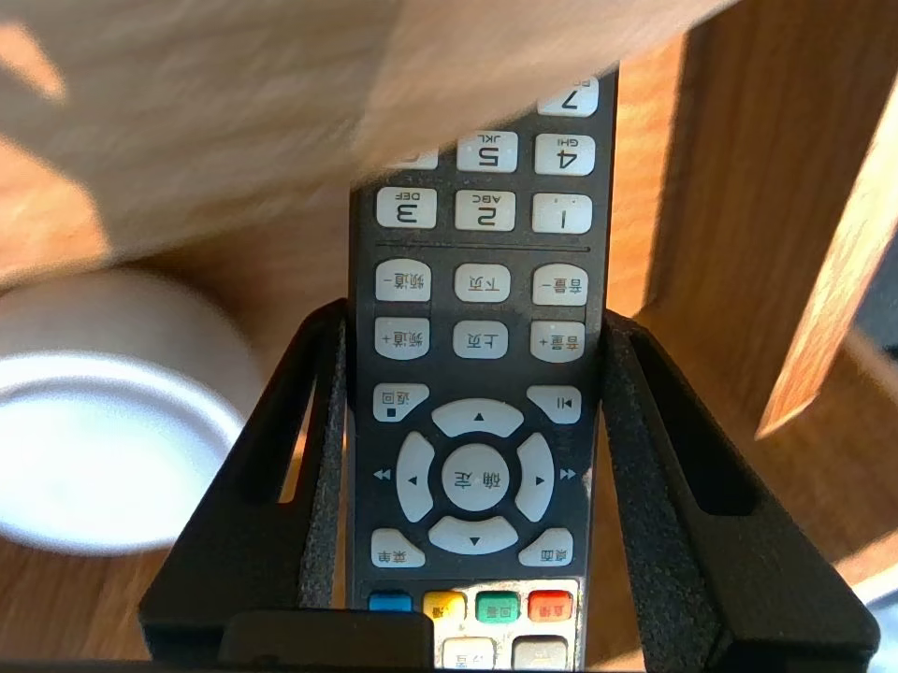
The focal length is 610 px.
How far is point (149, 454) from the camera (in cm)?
14.7
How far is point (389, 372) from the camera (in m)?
0.105
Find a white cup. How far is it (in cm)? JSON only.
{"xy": [79, 422], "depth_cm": 13.9}
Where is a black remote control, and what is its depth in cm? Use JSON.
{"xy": [476, 393], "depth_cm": 10.5}
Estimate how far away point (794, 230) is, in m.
0.144
